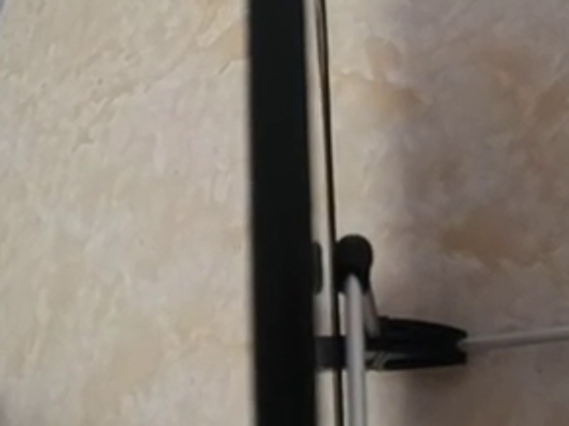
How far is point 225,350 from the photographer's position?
18.71 inches

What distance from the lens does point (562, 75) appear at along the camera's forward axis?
1.207 ft

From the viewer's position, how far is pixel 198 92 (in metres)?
0.548

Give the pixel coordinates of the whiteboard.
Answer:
[284, 327]

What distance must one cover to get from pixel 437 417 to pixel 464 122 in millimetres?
118

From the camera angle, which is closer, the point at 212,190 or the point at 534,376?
the point at 534,376

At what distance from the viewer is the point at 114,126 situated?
60.9 cm

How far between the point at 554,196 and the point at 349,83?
0.430 feet

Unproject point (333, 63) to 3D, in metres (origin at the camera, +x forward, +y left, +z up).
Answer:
(0.468, -0.023, 0.070)

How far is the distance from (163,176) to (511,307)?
0.252 metres

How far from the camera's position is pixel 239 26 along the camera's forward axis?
531 millimetres

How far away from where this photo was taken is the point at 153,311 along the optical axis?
529mm

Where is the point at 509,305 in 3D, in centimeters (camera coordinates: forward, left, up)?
(36.1, -8.3, -3.4)

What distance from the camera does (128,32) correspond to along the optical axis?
0.626 m

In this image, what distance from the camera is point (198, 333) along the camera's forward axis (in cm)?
49.5

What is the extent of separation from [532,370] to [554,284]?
3.2 centimetres

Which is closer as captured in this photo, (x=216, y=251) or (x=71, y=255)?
(x=216, y=251)

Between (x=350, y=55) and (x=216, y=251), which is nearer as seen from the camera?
(x=350, y=55)
